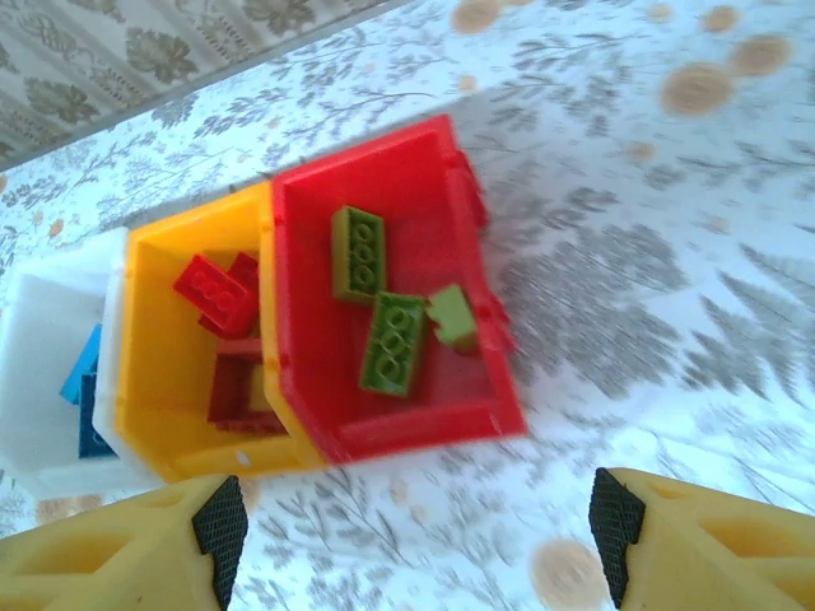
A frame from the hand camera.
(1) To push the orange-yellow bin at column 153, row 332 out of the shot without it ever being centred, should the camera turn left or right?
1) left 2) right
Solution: 2
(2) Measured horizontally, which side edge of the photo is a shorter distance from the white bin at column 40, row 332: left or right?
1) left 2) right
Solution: 1
